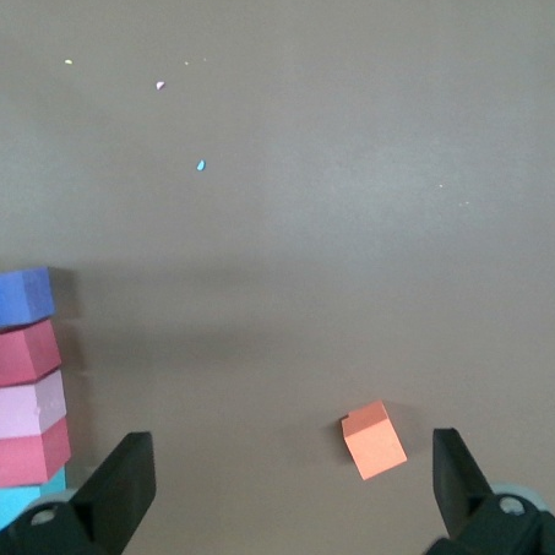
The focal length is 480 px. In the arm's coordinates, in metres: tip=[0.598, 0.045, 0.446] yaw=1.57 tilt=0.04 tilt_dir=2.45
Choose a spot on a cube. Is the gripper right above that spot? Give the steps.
Cube: at (368, 431)
Going straight down, the gripper lands at: (305, 280)
Offset right in the image ~ 0.073 m
Offset up in the image ~ -0.178 m
Image right, in the arm's axes = (cos(yaw), sin(yaw)) = (cos(1.57), sin(1.57)) = (0.001, 1.000)
Image up, in the arm's axes = (-sin(yaw), cos(yaw)) = (-1.000, 0.001)
Move = offset right * image right + offset up * image up = 0.073 * (0.001, 1.000) + (-0.178) * (-1.000, 0.001) = (0.178, 0.073) m
Goal = tip + move = (0.598, 0.045) + (0.178, 0.073) = (0.776, 0.118) m
Length of the move = sqrt(0.178**2 + 0.073**2) = 0.192 m
Lined up (within 0.02 m)? 0.192 >= 0.02, so no
